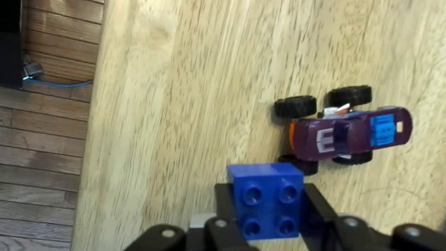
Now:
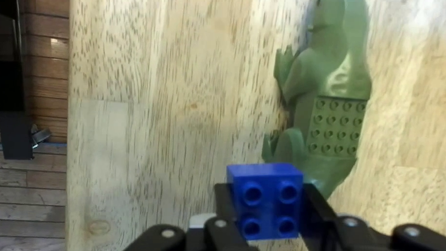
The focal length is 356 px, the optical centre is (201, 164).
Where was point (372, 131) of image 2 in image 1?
out of view
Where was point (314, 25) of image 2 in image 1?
out of view
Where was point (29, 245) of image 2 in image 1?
[6, 193]
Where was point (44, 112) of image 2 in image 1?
[38, 48]
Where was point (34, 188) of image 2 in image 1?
[18, 130]
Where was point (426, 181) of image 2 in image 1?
out of view
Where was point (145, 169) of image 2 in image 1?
out of view
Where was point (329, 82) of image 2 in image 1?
out of view
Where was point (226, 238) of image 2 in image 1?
on the gripper
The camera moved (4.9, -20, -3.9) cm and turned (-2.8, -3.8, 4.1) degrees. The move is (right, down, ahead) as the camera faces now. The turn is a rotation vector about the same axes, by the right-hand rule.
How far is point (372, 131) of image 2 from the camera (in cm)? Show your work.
Same point in image 1: out of view, so can't triangulate
Depth by eye ≈ 26.4 cm
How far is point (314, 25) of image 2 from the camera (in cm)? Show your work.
Same point in image 1: out of view, so can't triangulate
Depth by eye ≈ 20.2 cm
